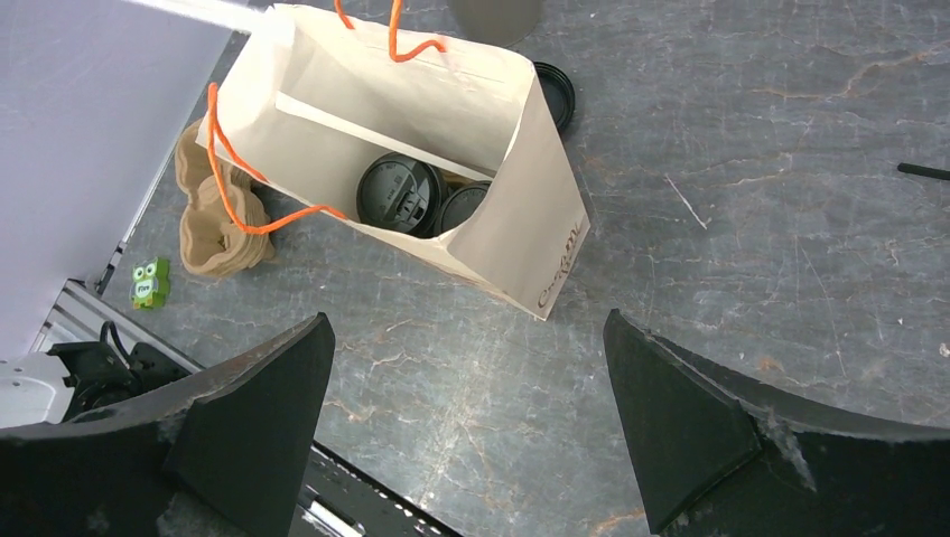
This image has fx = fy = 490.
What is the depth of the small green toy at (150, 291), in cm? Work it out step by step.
Real size ≈ 6.7 cm
Edges: (150, 261), (150, 308)
Size in pixels = 308 − 261 = 47 px
Distance from the camera = focal length × real size / size in pixels = 490 × 6.7 / 47 = 69.9 cm
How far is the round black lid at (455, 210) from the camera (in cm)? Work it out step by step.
Real size ≈ 6.3 cm
Edges: (433, 232), (485, 181)
Size in pixels = √((485 − 433)² + (232 − 181)²) = 73 px
Distance from the camera = focal length × real size / size in pixels = 490 × 6.3 / 73 = 42.3 cm
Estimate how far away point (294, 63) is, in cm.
36.7
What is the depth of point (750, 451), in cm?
7.2
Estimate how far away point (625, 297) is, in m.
0.475
